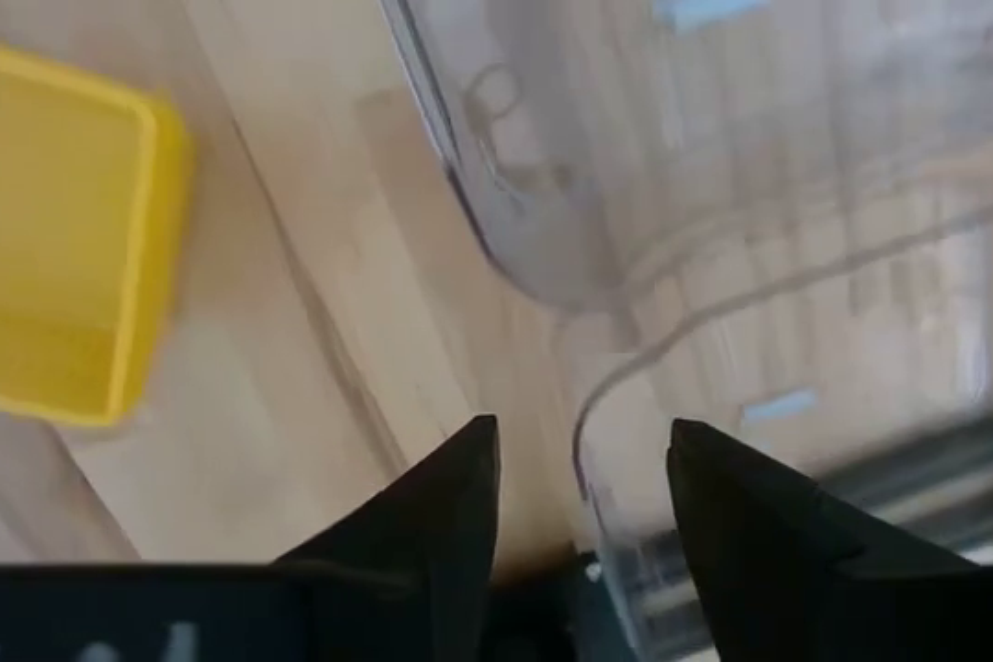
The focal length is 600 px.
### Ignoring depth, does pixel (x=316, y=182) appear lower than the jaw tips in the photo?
No.

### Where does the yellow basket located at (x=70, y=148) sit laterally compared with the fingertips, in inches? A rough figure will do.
8 inches to the left.

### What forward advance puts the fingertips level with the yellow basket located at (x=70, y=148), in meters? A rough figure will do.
0.15 meters.

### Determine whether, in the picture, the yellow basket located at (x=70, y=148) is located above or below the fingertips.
Above.

